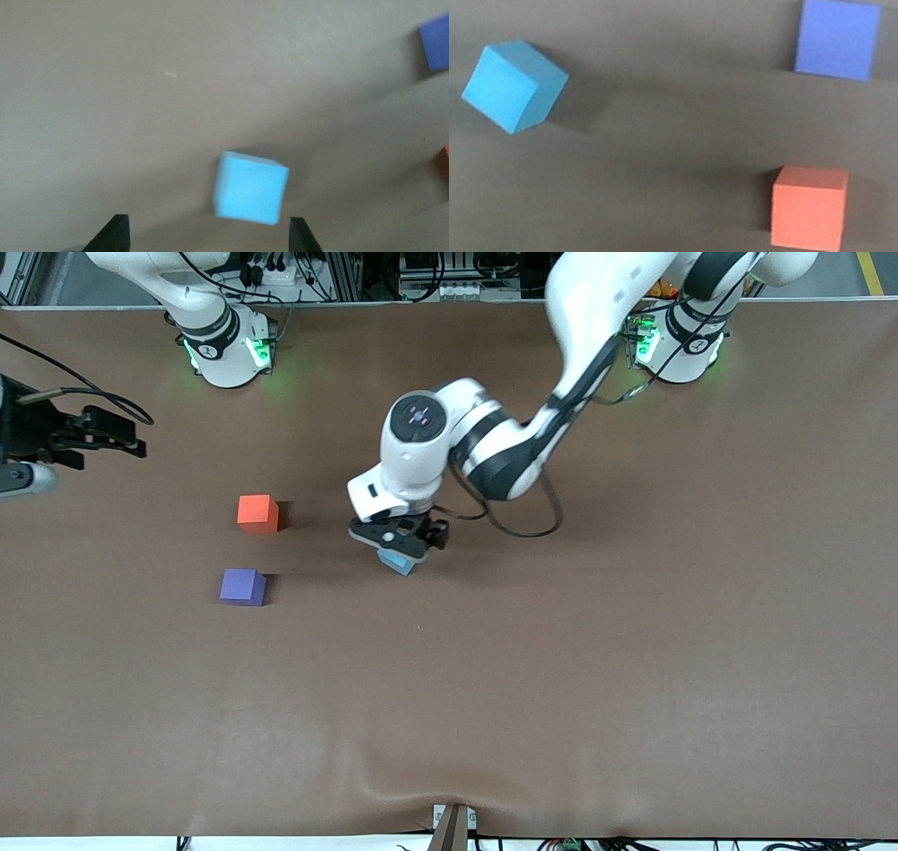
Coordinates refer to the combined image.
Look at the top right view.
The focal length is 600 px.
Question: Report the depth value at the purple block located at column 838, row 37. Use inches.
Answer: Depth: 19.2 in.

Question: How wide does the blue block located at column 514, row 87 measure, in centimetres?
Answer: Best guess: 8.0 cm.

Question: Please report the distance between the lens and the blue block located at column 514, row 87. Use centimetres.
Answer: 54.4 cm from the camera.

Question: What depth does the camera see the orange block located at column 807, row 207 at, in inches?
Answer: Around 21.2 in.

